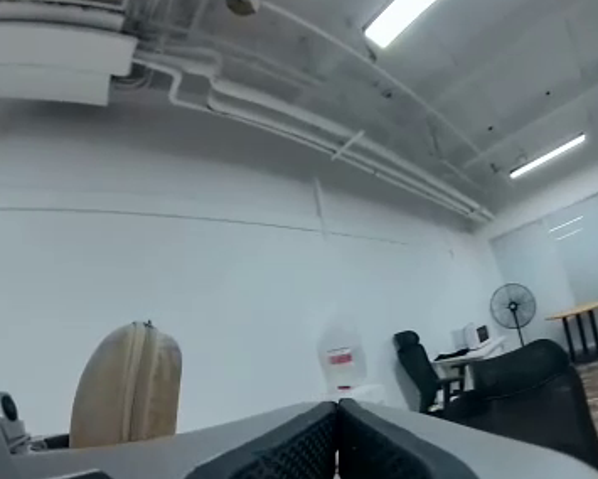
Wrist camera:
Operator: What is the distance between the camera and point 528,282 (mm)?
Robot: 3839 mm
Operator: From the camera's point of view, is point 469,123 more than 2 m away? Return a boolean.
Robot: True
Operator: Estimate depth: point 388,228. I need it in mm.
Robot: 3084 mm
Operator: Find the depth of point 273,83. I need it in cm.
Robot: 254.4 cm
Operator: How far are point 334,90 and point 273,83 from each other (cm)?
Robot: 67.5 cm
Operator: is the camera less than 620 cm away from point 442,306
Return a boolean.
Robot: True
